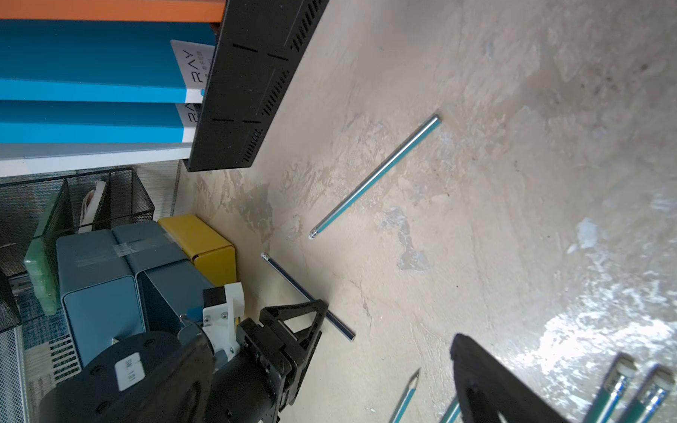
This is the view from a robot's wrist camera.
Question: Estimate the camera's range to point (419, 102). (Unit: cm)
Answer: 20.0

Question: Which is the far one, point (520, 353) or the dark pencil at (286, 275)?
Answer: dark pencil at (286, 275)

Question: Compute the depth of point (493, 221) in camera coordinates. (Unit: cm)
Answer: 18.1

